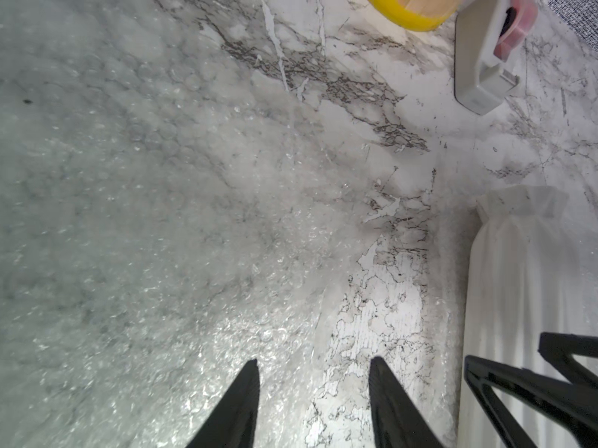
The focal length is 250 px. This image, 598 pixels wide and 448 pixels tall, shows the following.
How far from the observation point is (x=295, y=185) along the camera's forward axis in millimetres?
194

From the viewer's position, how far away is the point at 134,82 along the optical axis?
16.3 cm

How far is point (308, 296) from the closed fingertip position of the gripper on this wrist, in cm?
9.1

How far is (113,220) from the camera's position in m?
0.151

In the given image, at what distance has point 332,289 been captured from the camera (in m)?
0.195

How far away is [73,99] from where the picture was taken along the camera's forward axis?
0.151 meters

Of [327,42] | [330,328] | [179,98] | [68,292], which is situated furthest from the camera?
[327,42]

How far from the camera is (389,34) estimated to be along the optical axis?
248mm

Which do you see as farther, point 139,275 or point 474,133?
point 474,133

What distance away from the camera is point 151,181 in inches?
6.30

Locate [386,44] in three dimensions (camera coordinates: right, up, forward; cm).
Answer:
(8.6, 16.5, 24.5)

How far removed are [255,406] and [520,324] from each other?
9.71 inches

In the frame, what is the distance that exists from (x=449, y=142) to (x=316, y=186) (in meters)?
0.167

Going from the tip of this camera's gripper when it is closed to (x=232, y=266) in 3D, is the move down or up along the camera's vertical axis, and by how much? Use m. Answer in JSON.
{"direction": "up", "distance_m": 0.024}

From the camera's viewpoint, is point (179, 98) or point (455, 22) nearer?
point (179, 98)

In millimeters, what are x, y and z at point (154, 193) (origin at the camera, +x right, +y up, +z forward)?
(-90, 18, 160)

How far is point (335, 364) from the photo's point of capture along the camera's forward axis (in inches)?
7.43

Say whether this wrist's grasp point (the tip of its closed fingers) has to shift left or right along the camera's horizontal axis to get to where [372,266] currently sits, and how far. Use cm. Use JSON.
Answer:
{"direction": "right", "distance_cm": 5.9}

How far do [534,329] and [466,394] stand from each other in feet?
0.269

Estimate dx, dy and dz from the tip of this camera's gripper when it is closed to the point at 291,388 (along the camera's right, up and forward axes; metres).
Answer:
(-0.008, -0.057, 0.080)

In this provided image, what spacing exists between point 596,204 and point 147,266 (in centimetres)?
58.7

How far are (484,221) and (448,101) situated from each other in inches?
5.01

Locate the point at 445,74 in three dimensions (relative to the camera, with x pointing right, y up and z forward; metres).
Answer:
(0.162, 0.154, 0.272)

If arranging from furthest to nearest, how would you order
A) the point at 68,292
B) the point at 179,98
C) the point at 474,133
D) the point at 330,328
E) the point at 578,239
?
the point at 578,239 > the point at 474,133 > the point at 330,328 > the point at 179,98 > the point at 68,292

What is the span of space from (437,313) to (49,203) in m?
0.294

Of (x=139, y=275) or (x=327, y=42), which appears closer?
(x=139, y=275)

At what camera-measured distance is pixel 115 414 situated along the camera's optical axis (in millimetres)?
140
